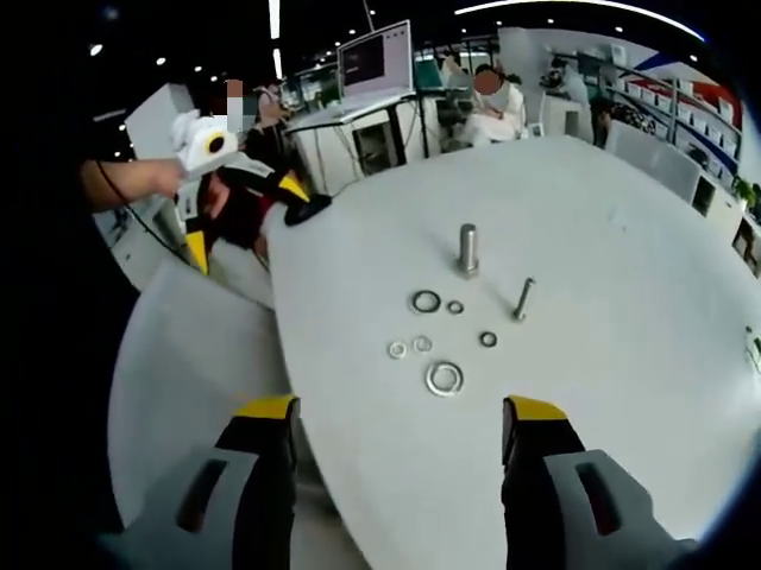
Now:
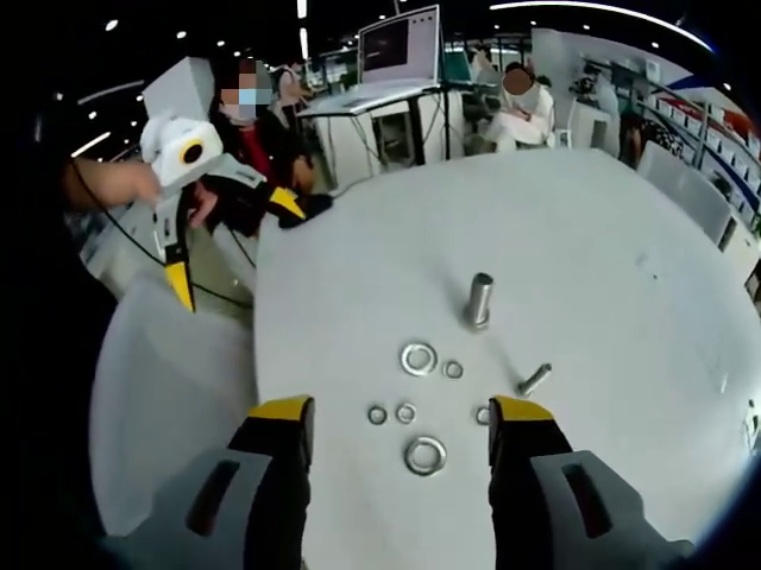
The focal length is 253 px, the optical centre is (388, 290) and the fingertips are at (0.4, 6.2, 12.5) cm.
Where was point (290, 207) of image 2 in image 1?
[299, 193]
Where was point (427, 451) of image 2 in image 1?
[445, 375]
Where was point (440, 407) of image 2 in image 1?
[450, 337]
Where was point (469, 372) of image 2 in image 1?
[468, 307]
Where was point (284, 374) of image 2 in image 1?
[307, 333]
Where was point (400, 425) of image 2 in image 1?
[417, 356]
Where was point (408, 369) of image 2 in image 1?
[417, 312]
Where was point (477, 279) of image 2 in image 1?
[463, 230]
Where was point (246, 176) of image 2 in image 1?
[257, 168]
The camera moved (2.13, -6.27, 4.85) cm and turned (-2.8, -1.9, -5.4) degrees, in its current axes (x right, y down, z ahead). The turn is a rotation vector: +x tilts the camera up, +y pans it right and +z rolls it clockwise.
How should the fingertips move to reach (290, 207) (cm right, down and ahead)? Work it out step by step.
Same point in image 1: (299, 193)
Lens distortion: too large to triangulate
Depth: about 24.5 cm
Right of the camera: about -10.4 cm
Down from the camera: about -8.9 cm
From the fingertips = (right, down, depth) - fingertips = (-10.4, -8.9, 24.5) - (0.4, 6.2, 12.5) = (-10.8, -15.1, 12.0) cm
Would the fingertips close on that exact spot? no
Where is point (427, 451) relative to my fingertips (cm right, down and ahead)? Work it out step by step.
Same point in image 1: (445, 375)
Lens distortion: too large to triangulate
Depth: about 18.1 cm
Right of the camera: about 3.3 cm
Down from the camera: about 13.7 cm
From the fingertips = (right, down, depth) - fingertips = (3.3, 13.7, 18.1) - (0.4, 6.2, 12.5) = (2.9, 7.5, 5.6) cm
Would the fingertips close on that exact spot? no
